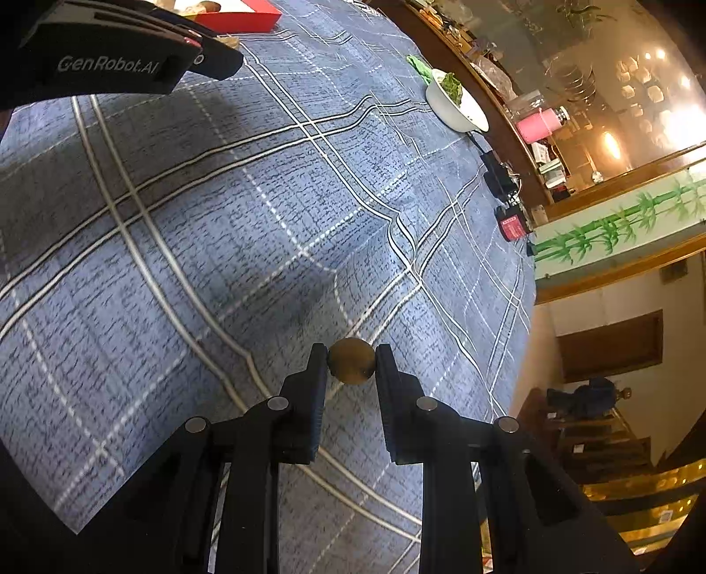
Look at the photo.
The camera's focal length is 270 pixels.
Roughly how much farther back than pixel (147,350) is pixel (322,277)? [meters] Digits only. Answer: 0.069
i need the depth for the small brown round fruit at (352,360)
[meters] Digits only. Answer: 0.110
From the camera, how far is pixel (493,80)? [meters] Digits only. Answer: 0.672
